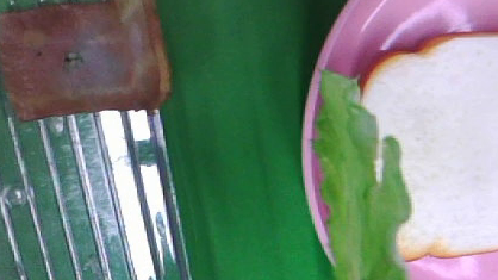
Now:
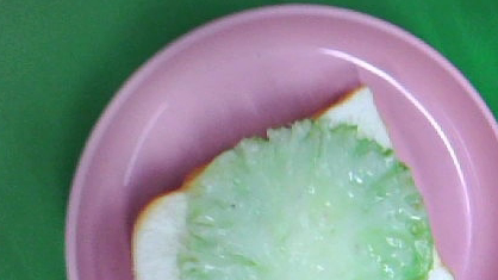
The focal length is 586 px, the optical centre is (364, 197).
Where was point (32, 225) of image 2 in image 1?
[269, 44]
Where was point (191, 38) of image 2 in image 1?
out of view
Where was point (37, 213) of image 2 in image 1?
[277, 35]
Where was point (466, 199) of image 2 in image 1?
out of view
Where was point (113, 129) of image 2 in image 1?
out of view
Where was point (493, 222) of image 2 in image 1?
out of view
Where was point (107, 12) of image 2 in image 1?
out of view
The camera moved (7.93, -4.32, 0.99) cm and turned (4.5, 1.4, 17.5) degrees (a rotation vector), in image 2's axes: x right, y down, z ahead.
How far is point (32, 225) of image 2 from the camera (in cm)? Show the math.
Match in image 1: (269, 44)
Lens distortion: small
Without the rotation = (269, 44) rotated by (-4.5, -1.4, -17.5) degrees = (222, 128)
Shift in x = 222 - 32 = 190 px
Pixels from centre = 222 - 364 = -142 px
Depth = (focal length · move right - pixels from centre · move ahead) / shift = (586 · 7.93 - (-142) · 0.99) / 190 = (4646.98 - (-140.58)) / 190 = 4787.56 / 190 = 25.2 cm
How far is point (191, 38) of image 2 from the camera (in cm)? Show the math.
Match in image 1: out of view, so can't triangulate
Estimated depth ≈ 24.0 cm
